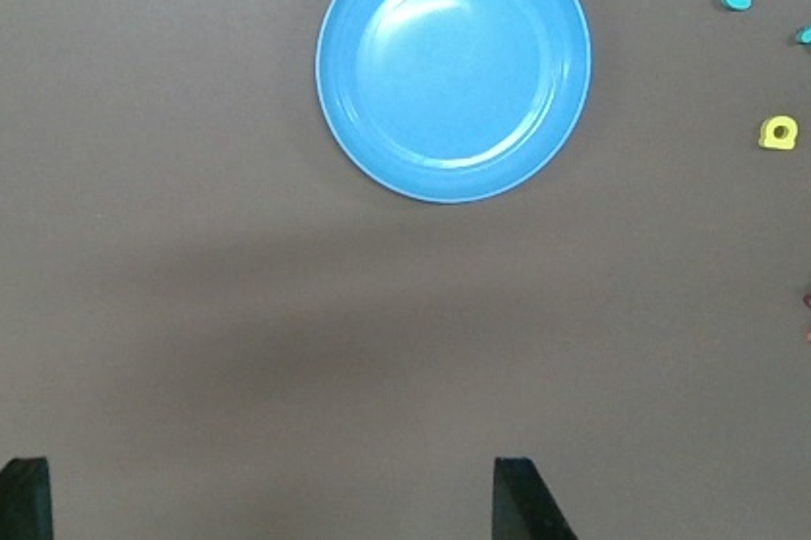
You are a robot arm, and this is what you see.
Q1. Does the empty blue plate at (451,64) lie on the left-hand or right-hand side of the gripper?
A1. right

Q2. Would the empty blue plate at (451,64) remain out ahead of the end effector after it moves 20 centimeters forward?
A2. yes

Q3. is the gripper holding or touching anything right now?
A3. no, nothing

Q4. Which one, up or down in the camera frame, makes the tool point straight at the empty blue plate at (451,64)?
A4. up

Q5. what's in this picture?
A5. a shiny blue plate sits on a plain grayish-brown surface, with a small yellow piece and a few bits of teal and red objects near the right edge, and two dark gripper fingers at the bottom.

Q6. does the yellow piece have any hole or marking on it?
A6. yes, it has a round hole in it.

